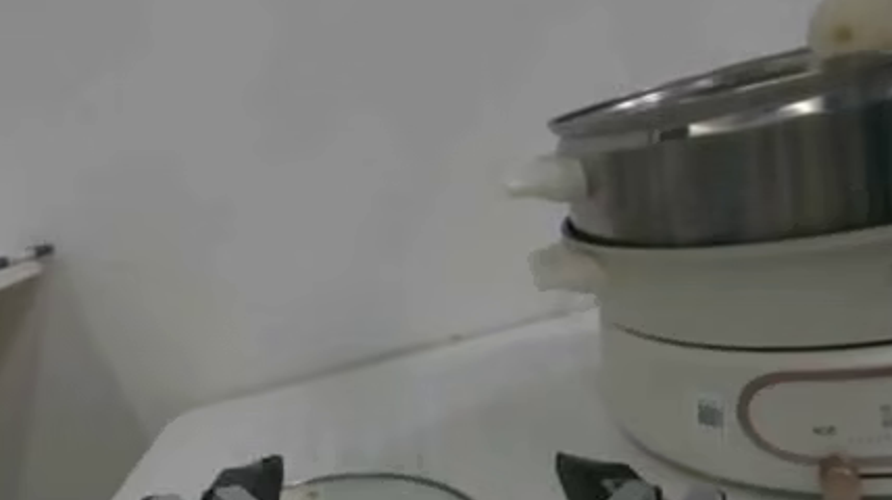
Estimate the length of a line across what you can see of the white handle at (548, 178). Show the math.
Real span ≈ 4.9 cm
Endpoints: (507, 178), (584, 178)
Span in the image = 584 − 507 = 77 px
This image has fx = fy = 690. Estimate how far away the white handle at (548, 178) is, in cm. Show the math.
Depth = focal length × real span / span in the image = 690 × 4.9 / 77 = 43.9 cm
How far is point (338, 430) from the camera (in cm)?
61.5
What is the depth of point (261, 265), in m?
0.76
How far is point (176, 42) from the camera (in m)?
0.70
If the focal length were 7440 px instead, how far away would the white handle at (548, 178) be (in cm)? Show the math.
Depth = focal length × real span / span in the image = 7440 × 4.9 / 77 = 473.5 cm
